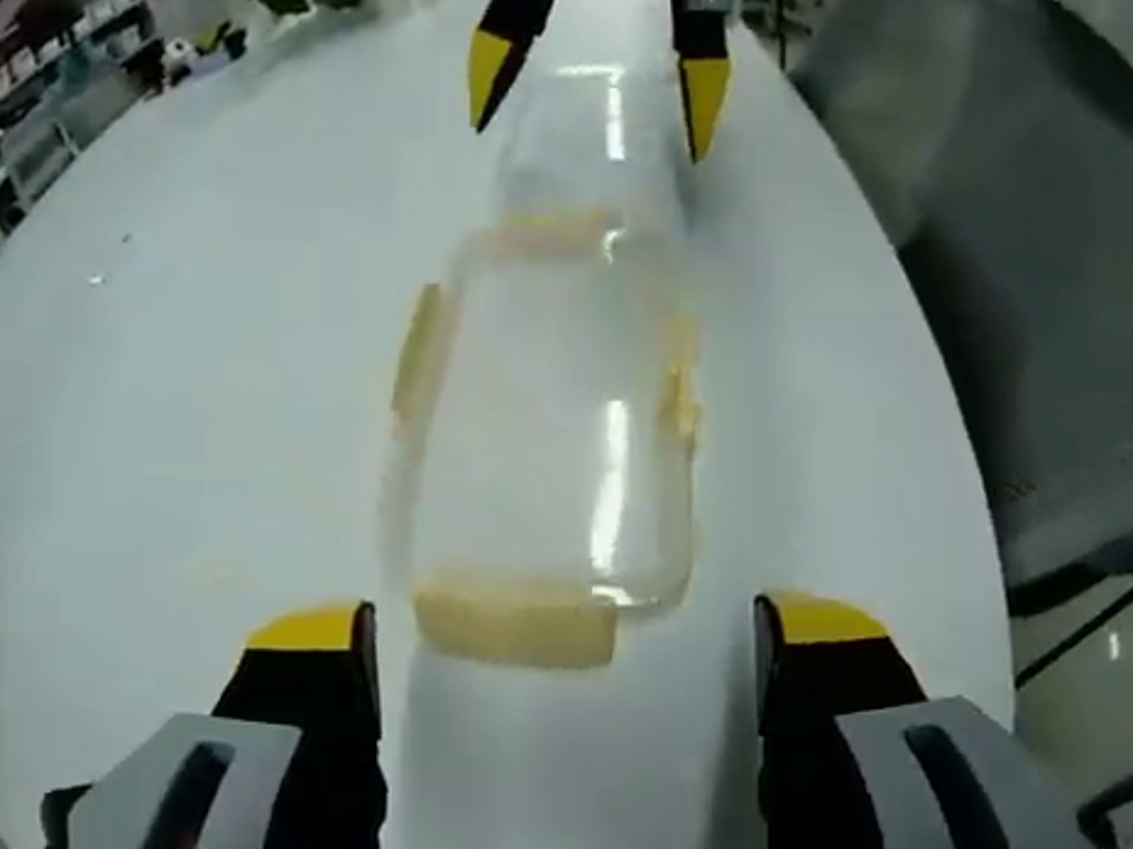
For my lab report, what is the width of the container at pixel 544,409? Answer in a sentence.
For the container at pixel 544,409, the width is 11.8 cm.

